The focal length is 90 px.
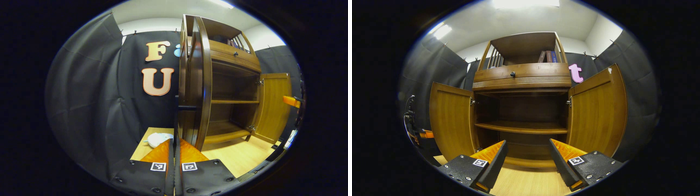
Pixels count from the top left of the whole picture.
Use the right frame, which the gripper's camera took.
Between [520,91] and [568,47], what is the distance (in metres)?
2.039

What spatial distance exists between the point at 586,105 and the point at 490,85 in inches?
17.89

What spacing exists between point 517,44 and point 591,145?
959 millimetres

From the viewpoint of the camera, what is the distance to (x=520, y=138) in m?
0.793

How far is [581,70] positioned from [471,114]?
126.8 cm

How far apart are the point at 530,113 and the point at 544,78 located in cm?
48.9

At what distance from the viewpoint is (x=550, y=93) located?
1.464 feet

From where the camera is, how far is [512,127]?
1.645ft

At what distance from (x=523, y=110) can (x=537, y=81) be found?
0.481 m

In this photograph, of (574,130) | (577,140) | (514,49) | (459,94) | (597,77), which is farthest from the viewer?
(514,49)

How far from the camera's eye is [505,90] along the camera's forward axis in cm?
43.4

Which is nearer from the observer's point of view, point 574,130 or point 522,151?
point 574,130

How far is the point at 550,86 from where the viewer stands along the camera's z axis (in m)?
0.383

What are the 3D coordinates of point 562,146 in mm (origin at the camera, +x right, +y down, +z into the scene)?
(55, 80, 107)

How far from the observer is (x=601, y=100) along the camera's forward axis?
0.161m

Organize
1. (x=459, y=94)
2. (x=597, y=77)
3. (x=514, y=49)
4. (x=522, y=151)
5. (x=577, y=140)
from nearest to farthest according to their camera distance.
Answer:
(x=597, y=77) < (x=577, y=140) < (x=459, y=94) < (x=522, y=151) < (x=514, y=49)

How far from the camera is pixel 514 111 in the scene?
836 millimetres

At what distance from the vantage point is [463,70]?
1023 millimetres

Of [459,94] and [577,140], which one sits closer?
[577,140]

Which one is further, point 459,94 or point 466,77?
point 466,77

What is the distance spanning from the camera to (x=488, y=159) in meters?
0.077

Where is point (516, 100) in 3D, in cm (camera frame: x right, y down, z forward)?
(-10.0, 0.3, 85.3)

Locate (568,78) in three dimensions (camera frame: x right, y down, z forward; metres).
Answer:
(0.206, -0.122, 0.377)
